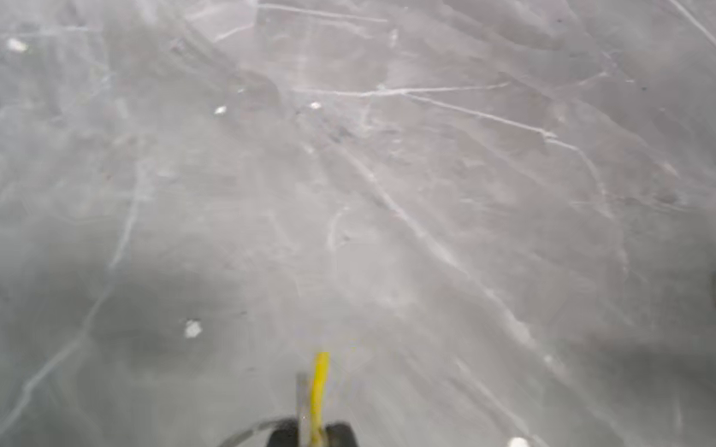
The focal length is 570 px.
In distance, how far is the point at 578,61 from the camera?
32.2 centimetres

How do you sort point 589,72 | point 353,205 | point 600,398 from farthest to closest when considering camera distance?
point 589,72, point 600,398, point 353,205

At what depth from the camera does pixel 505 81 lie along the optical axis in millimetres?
285

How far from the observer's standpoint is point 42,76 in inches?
6.98

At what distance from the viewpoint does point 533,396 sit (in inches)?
8.97

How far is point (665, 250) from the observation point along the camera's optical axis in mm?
296

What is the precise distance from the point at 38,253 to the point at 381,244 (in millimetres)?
115

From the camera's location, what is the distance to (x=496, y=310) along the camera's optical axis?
9.18 inches

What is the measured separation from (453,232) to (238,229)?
0.294 ft

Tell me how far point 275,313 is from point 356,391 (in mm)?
35

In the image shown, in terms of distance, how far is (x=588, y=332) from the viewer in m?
0.252

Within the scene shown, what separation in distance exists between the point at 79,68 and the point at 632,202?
259mm

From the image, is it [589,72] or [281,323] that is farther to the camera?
[589,72]

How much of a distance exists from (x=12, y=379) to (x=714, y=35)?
0.460 meters

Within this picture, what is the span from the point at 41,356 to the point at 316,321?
82 millimetres

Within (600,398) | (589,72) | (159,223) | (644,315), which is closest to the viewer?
(159,223)

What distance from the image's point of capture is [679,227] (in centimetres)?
30.8

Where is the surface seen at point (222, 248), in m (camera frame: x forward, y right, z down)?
(0.189, -0.045, 0.007)

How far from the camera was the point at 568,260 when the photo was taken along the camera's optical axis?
0.858 feet

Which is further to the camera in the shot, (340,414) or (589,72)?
(589,72)

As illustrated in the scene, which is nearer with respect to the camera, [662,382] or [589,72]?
[662,382]

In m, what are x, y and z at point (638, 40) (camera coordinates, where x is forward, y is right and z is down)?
(0.361, 0.175, -0.109)

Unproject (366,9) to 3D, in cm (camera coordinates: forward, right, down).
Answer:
(25.7, 0.3, -9.3)
